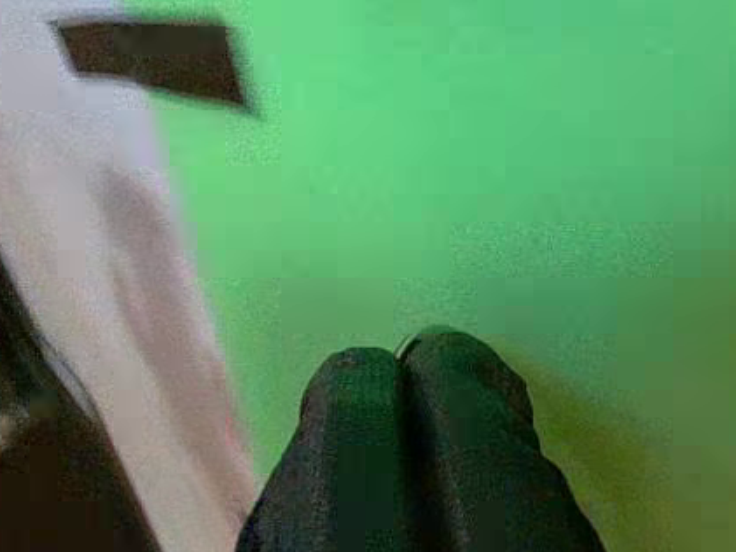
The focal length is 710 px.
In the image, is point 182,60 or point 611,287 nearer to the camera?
point 611,287

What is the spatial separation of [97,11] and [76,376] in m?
0.406

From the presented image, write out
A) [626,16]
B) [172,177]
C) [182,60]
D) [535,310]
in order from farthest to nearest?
[172,177]
[182,60]
[535,310]
[626,16]

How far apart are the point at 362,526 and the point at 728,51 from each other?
50 millimetres

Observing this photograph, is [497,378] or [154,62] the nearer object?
[497,378]

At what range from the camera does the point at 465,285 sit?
0.092m

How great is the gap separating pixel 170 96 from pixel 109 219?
0.326 feet

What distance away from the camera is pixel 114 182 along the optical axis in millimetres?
208

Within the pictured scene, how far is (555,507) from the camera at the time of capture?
66 mm

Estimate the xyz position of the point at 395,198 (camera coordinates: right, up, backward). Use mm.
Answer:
(4, 10, -97)

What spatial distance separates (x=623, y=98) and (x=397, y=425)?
0.041 metres

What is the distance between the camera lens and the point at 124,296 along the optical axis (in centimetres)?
26.4

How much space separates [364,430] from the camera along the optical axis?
2.92 inches

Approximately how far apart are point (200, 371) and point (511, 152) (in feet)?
0.547

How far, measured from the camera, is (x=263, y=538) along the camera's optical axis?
6.4 centimetres

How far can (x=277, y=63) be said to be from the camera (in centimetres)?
10.8

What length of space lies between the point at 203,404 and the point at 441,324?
0.158 m

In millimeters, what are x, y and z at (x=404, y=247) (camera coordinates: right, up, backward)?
(5, 4, -100)

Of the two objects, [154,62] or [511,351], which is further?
[154,62]

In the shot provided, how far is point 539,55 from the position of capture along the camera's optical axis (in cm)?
7.1

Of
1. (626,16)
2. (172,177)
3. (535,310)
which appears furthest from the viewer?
(172,177)

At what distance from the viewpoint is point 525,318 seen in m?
0.086

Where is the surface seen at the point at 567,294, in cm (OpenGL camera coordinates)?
(2.2, -0.2, -8.0)
